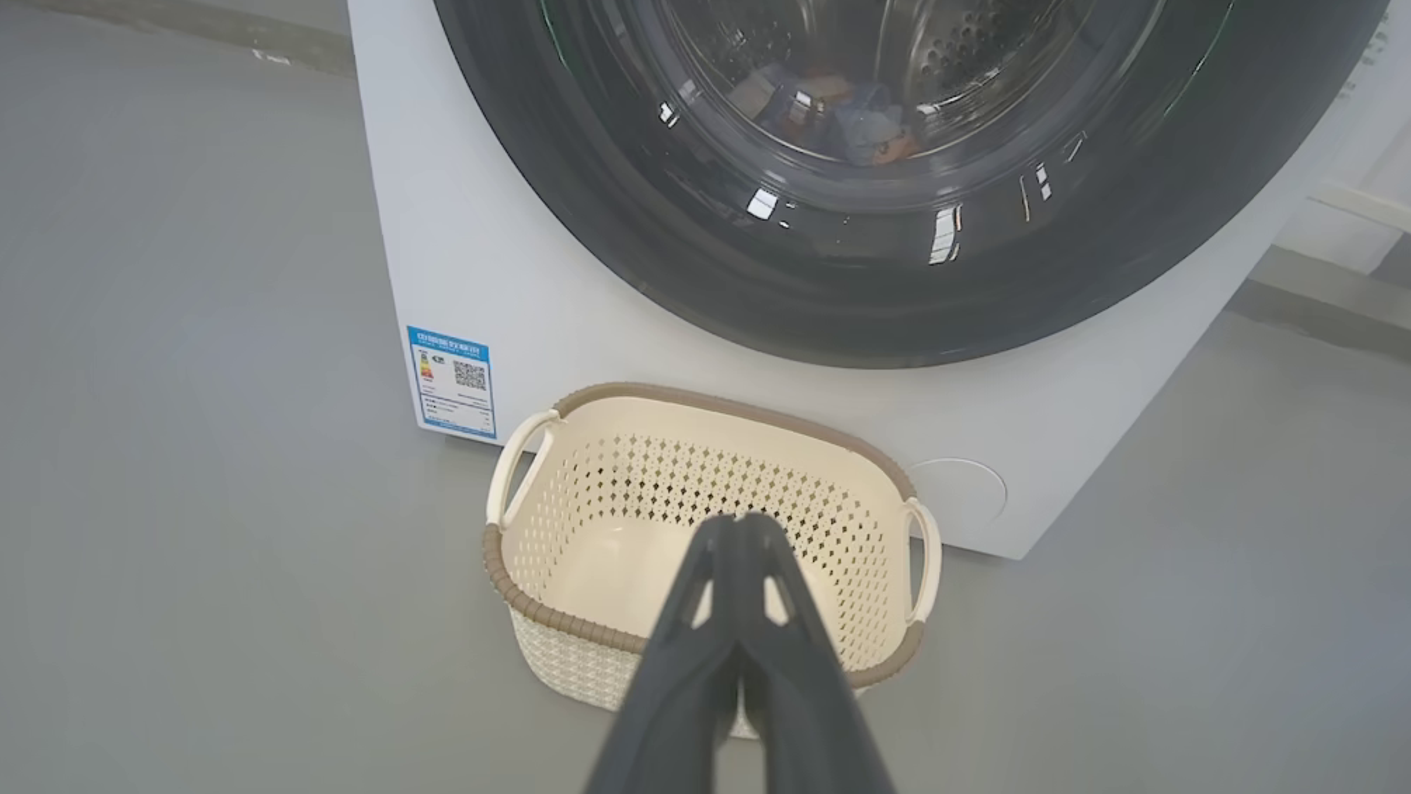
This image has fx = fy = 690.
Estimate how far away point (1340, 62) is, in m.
0.310
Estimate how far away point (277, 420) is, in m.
0.588
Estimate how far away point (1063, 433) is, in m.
0.529
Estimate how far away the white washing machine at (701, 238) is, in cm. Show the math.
Physical size ≈ 57.4 cm
Edge pixels: (385, 238), (1272, 238)
Size in pixels = 1272 − 385 = 887 px
Depth = focal length × physical size / size in pixels = 690 × 57.4 / 887 = 44.7 cm
